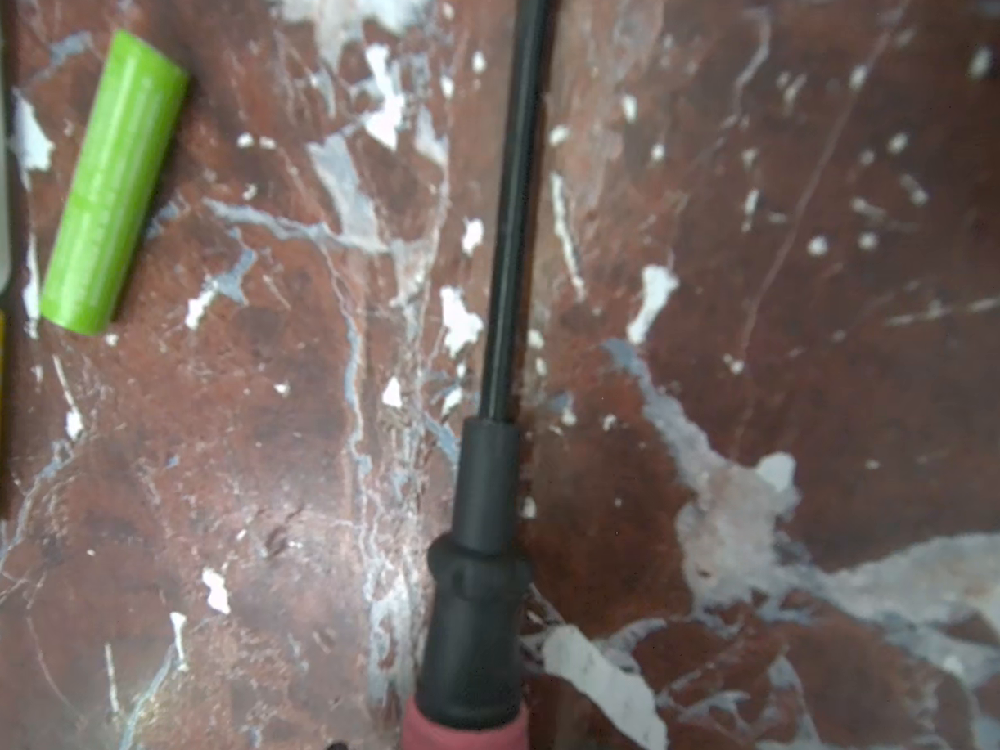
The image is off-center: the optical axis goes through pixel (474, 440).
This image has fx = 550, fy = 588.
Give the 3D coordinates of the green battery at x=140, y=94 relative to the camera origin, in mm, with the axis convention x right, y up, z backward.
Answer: -47, 50, -81
